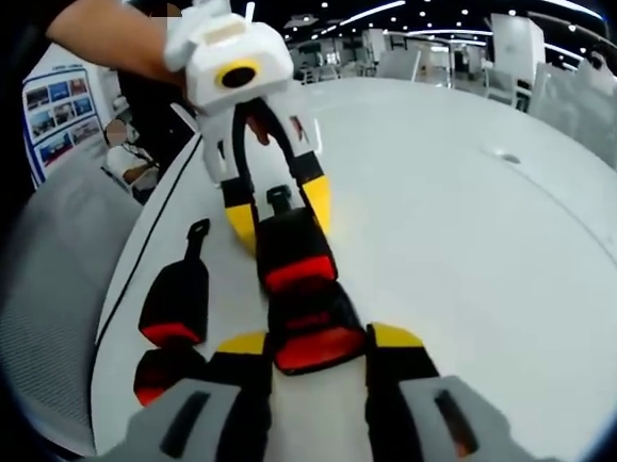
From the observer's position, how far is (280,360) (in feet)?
0.326

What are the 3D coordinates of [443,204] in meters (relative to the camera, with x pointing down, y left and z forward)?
(-0.026, -0.133, 0.193)

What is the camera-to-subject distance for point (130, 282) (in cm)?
20.0

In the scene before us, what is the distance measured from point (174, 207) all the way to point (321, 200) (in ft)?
0.847

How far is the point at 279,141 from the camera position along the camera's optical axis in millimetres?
171

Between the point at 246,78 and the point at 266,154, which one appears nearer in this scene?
the point at 246,78

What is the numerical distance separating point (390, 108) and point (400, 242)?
1.585 feet

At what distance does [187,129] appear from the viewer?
3.021ft

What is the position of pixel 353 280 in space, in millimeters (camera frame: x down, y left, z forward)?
(35, -32, 155)

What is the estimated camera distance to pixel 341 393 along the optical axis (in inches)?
3.93

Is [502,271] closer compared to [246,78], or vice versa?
[246,78]

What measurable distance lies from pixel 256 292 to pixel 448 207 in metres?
0.191

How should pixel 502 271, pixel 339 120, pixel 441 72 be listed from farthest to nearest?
1. pixel 441 72
2. pixel 339 120
3. pixel 502 271

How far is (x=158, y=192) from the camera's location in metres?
0.388

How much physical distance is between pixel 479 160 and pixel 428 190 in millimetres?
134

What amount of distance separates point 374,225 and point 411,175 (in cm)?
10.0

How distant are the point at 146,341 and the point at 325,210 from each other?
0.196m

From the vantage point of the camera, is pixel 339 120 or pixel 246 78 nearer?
pixel 246 78

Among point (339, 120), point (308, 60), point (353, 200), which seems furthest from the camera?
point (308, 60)

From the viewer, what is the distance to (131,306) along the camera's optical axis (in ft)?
0.567

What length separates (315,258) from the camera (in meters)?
0.139

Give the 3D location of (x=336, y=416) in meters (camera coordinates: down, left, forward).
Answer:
(0.100, -0.014, 0.090)

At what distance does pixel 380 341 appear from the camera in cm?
8.8
